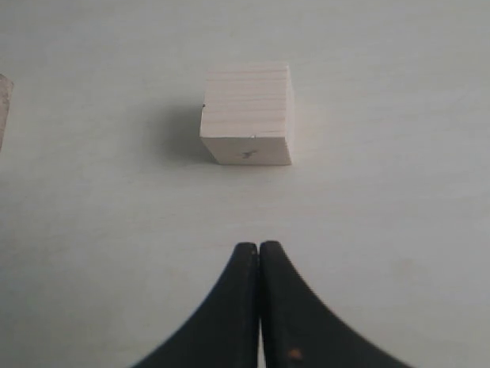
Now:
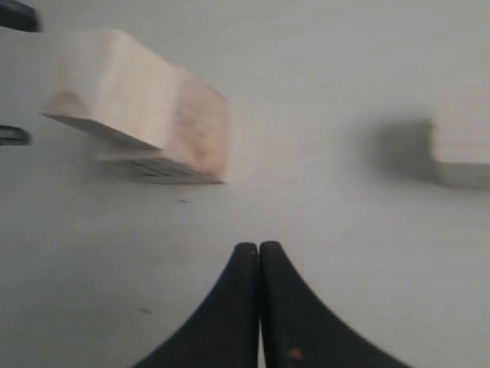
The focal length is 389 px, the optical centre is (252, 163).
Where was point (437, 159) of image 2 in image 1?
[200, 135]
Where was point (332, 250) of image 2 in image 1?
[116, 236]
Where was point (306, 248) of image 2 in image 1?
[89, 237]
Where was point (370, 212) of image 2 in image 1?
[155, 195]
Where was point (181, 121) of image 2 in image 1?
out of view
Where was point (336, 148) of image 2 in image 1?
[125, 131]
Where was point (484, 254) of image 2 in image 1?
[250, 225]
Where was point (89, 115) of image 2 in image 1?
out of view
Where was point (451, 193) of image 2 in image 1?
[226, 172]
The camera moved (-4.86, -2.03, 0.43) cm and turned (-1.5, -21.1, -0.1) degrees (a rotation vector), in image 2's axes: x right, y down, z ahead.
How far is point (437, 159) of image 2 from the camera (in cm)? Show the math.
Match in image 1: (200, 135)
Lens distortion: small
With the camera's turn undone = (200, 135) rotated by (1.5, 21.1, 0.1) degrees = (345, 124)
Disparity in x = 345 - 437 = -92 px
Pixels from centre = 345 - 252 = 93 px
Depth = (focal length * move right - pixels from centre * move ahead) / disparity = (389 * (-4.86) - 93 * 0.43) / (-92) = (-1890.54 - 39.99) / (-92) = -1930.53 / (-92) = 21.0 cm
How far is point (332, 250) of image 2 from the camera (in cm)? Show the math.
Match in image 1: (116, 236)
Lens distortion: small
With the camera's turn undone = (116, 236) rotated by (1.5, 21.1, 0.1) degrees = (265, 222)
Disparity in x = 265 - 332 = -67 px
Pixels from centre = 265 - 252 = 13 px
Depth = (focal length * move right - pixels from centre * move ahead) / disparity = (389 * (-4.86) - 13 * 0.43) / (-67) = (-1890.54 - 5.59) / (-67) = -1896.13 / (-67) = 28.3 cm
